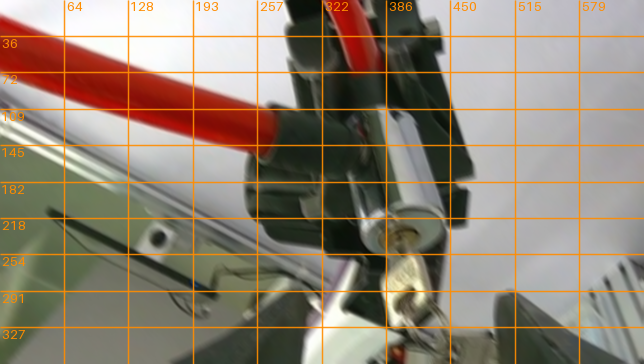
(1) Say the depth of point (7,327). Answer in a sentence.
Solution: Point (7,327) is at a depth of 98.0 inches.
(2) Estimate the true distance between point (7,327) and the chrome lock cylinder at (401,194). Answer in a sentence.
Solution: The straight-line distance between point (7,327) and the chrome lock cylinder at (401,194) is 109.0 inches.
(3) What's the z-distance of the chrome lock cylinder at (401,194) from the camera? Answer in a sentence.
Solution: The camera sees the chrome lock cylinder at (401,194) at a depth of 5.9 inches.
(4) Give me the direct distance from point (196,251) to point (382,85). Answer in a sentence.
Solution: Point (196,251) and point (382,85) are 27.3 inches apart.
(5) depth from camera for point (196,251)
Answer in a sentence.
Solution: The camera sees point (196,251) at a depth of 32.7 inches.
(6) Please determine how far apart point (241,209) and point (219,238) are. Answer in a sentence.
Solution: A straight line from point (241,209) to point (219,238) would be 2.1 inches long.
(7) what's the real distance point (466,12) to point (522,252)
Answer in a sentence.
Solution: The 3D distance between point (466,12) and point (522,252) comes to 13.5 inches.
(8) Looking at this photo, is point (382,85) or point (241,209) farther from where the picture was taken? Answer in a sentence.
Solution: In terms of distance to the camera, between point (382,85) and point (241,209) the larger belongs to point (241,209).
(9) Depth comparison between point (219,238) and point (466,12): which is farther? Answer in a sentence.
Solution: Of point (219,238) and point (466,12), the more remote from the camera is point (219,238).
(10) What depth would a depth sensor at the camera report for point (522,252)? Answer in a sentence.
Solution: The z-distance from the camera to point (522,252) is 29.5 inches.
